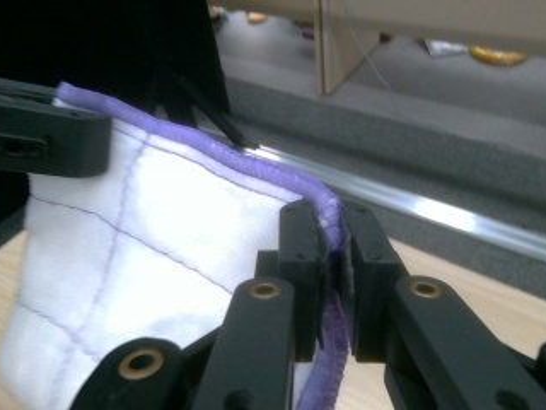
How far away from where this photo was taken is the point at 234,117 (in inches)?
67.84

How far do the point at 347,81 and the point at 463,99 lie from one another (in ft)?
1.759

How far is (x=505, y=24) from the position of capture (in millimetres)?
1161

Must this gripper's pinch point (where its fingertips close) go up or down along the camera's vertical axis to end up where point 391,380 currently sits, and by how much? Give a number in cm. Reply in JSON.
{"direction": "down", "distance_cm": 2.7}

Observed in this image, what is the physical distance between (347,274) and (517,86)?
1939 millimetres

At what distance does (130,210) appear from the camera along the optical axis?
0.134 meters

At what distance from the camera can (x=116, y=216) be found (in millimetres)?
137

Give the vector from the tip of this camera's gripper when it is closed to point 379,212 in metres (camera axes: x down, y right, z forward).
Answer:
(0.019, 0.346, 1.126)

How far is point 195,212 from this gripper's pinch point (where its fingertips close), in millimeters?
39

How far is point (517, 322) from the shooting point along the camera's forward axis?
0.330 m

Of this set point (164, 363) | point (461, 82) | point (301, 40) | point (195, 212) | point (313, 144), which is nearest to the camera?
point (164, 363)

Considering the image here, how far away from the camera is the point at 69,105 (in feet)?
0.432

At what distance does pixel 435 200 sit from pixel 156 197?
1.255 metres

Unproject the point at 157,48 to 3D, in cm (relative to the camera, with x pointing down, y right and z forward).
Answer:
(-56.2, -41.4, 134.7)

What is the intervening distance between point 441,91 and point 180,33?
1.141m

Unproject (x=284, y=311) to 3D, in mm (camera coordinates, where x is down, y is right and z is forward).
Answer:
(18, 2, 62)

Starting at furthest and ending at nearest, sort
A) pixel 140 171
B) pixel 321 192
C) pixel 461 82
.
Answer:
pixel 461 82 > pixel 140 171 > pixel 321 192

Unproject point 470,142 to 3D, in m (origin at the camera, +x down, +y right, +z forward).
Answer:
(-0.241, 0.762, 1.400)

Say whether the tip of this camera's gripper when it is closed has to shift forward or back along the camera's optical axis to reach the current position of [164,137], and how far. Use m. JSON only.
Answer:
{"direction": "forward", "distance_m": 0.027}

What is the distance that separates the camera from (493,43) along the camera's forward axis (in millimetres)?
1217

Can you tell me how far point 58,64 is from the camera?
3.869ft

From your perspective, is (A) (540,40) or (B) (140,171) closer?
(B) (140,171)

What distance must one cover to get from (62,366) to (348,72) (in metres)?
1.878

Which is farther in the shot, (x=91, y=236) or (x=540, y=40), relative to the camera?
(x=540, y=40)

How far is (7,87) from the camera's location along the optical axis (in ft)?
0.439

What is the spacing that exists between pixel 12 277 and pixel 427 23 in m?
1.416
